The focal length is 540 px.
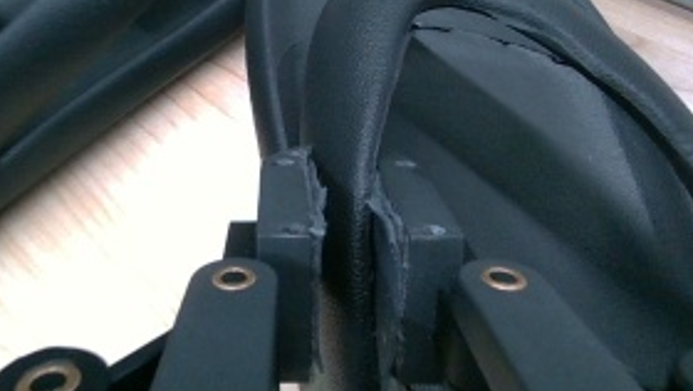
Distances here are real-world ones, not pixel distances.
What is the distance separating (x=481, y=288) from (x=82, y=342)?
0.461 ft

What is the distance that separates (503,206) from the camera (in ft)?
0.520

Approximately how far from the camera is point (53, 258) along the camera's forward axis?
0.580 feet

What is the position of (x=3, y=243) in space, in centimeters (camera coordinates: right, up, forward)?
(-12.2, -1.7, 18.0)

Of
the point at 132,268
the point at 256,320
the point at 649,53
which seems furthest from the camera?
the point at 649,53

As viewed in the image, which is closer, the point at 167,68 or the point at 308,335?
the point at 308,335

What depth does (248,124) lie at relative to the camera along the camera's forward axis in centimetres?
19.4

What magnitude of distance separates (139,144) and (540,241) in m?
0.139

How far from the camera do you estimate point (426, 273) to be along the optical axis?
7.8cm

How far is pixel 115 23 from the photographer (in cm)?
16.2

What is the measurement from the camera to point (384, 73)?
0.347 ft

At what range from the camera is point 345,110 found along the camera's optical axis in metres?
0.102

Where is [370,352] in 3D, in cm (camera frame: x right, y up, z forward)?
(0.4, -2.5, 8.9)

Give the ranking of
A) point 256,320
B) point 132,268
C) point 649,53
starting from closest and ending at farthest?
1. point 256,320
2. point 132,268
3. point 649,53

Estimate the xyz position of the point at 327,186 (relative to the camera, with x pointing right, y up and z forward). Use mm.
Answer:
(-3, 2, 95)

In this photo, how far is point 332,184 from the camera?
0.311 feet

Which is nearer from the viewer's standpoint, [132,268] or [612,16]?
[132,268]

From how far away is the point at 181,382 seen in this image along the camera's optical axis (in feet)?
0.177

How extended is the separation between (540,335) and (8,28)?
160mm

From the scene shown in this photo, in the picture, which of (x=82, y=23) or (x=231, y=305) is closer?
(x=231, y=305)

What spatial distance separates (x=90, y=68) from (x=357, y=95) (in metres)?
0.118

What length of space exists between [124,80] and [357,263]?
0.132 meters

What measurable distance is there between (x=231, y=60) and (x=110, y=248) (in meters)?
0.085
